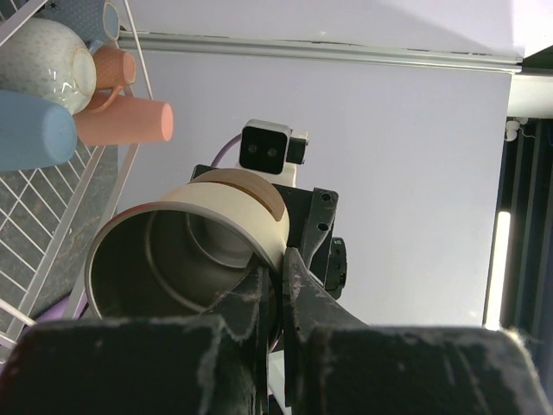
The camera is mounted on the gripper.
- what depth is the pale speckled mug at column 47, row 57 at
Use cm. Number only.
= 32.3
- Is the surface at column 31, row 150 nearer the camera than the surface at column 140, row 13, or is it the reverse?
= surface at column 31, row 150
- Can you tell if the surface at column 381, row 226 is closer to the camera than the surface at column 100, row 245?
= No
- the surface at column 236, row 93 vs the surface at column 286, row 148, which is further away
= surface at column 236, row 93
